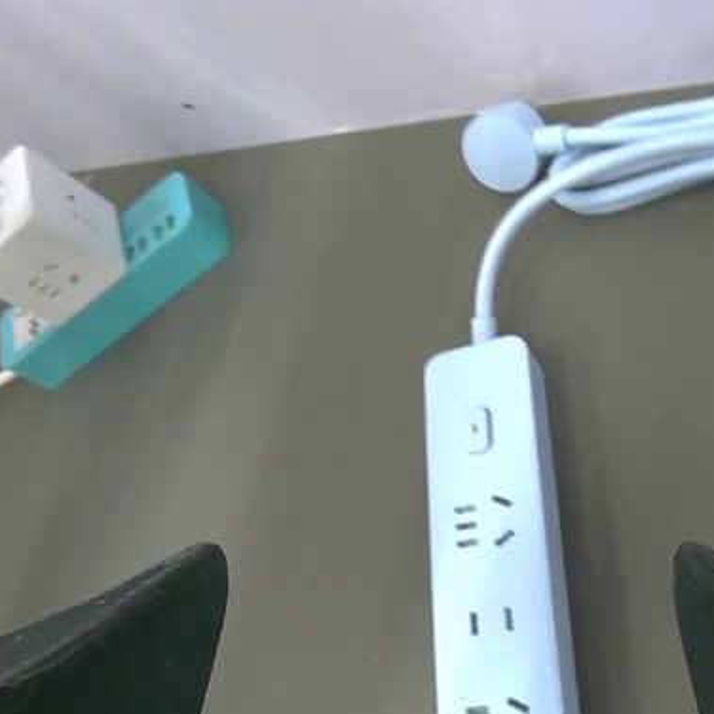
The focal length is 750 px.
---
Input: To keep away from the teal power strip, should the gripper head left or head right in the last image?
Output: Right.
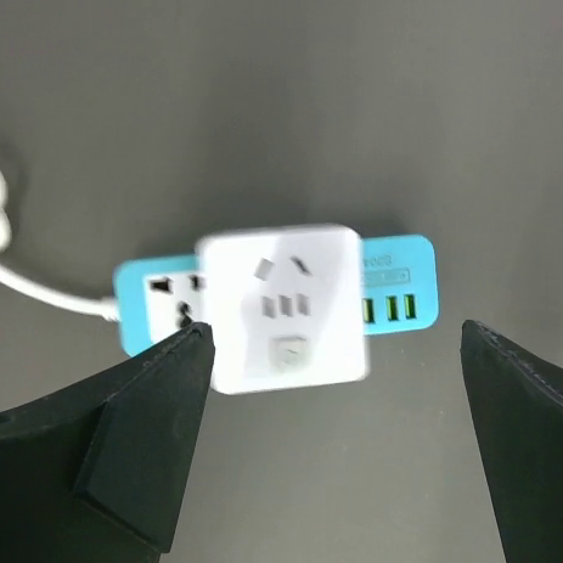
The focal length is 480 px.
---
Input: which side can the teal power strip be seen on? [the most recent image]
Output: Right.
